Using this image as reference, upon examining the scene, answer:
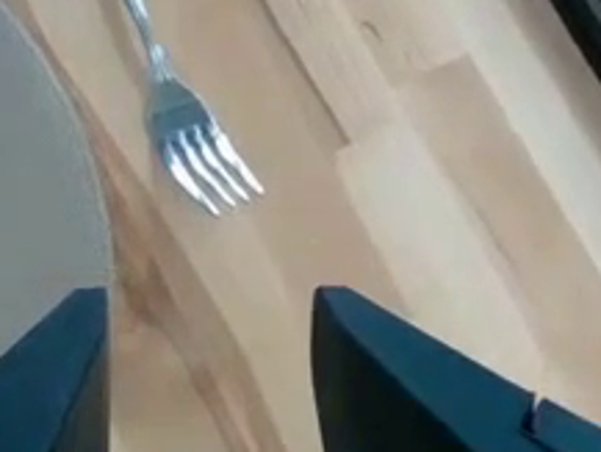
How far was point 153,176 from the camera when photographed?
1.220ft

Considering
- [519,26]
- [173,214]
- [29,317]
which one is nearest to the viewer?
[29,317]

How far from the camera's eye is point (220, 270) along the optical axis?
371mm

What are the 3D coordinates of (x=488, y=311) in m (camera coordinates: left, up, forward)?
(-0.077, -0.036, 0.402)

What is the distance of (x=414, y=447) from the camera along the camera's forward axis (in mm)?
81

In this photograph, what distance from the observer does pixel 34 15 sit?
372 mm

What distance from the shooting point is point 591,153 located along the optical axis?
0.435 metres

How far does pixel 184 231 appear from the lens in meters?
0.370

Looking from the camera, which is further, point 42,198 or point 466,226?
point 466,226

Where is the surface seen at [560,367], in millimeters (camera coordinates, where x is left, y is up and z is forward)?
(-106, -59, 406)

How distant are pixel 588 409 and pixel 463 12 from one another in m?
0.183

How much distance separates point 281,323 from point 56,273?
3.67 inches

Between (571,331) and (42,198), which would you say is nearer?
(42,198)

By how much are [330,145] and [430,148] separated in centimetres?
4.6

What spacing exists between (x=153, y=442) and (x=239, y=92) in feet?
0.495

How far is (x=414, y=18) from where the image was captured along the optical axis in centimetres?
42.6

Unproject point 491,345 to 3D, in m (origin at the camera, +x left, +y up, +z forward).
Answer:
(-0.077, -0.049, 0.399)

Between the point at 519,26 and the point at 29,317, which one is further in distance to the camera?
the point at 519,26

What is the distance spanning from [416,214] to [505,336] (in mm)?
62

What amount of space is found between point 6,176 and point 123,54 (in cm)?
7.4

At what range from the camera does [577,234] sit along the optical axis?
0.424 metres

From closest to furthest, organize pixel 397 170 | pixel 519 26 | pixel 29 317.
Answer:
pixel 29 317, pixel 397 170, pixel 519 26

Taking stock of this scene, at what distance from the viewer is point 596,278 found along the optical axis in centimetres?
42.1
